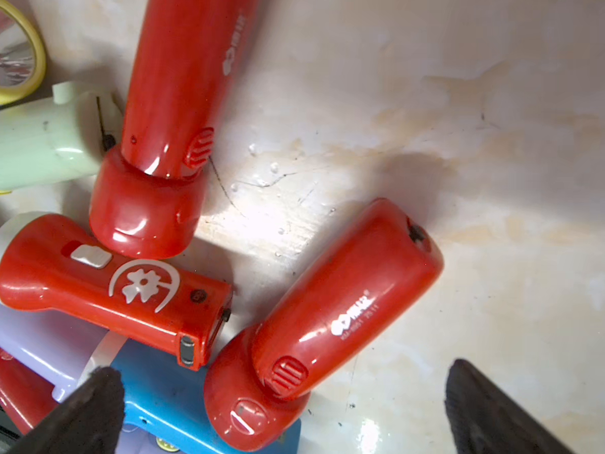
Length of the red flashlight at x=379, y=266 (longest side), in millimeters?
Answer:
122 millimeters.
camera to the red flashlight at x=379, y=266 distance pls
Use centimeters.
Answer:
Depth: 12.0 centimeters.
